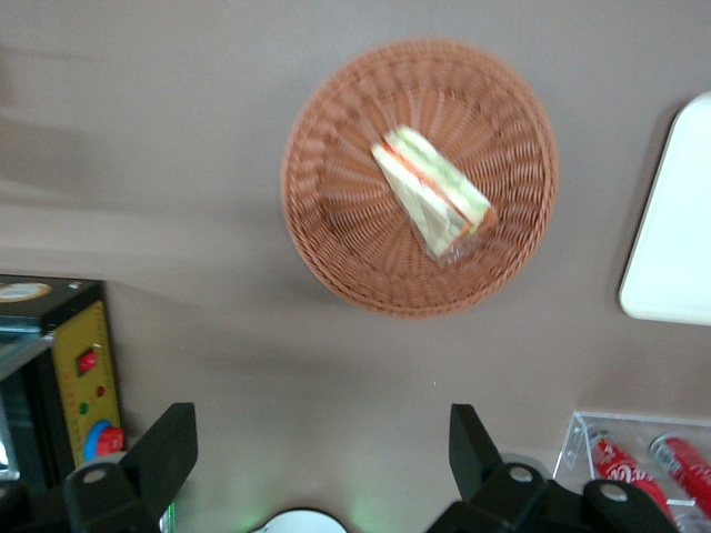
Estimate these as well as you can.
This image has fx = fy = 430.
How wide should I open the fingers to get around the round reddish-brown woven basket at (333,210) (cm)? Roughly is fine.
29 cm
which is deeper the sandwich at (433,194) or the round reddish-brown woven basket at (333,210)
the round reddish-brown woven basket
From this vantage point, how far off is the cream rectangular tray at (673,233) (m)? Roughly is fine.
0.52 m
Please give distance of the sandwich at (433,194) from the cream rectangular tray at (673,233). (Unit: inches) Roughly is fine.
13 in
